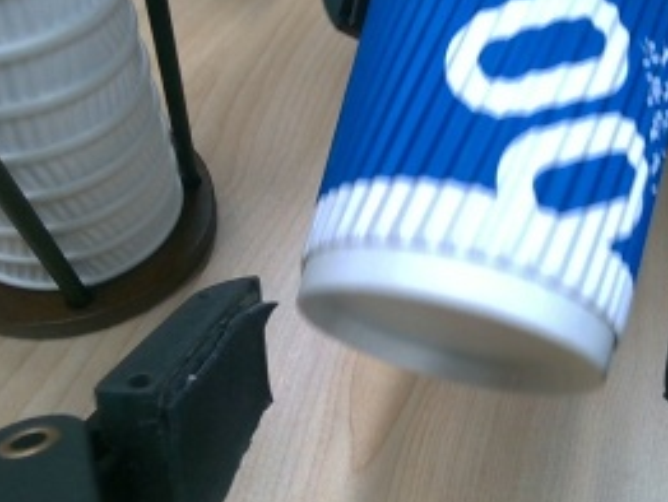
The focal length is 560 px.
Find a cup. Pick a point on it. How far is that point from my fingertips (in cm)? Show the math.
Where the fingertips would meet: pixel (456, 314), depth ≈ 11.4 cm
Cup: pixel (472, 251), depth ≈ 8.1 cm
Ahead = object depth − fingertip depth = 8.1 − 11.4 = -3.3 cm
Right of the fingertips ≈ 0.0 cm
Down from the fingertips ≈ -1.1 cm
Total distance = √(ahead² + right² + down²) = √((-3.3)² + 0.0² + (-1.1)²) = 3.5 cm
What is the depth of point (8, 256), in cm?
17.6
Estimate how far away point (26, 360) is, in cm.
18.8
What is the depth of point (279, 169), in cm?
25.5
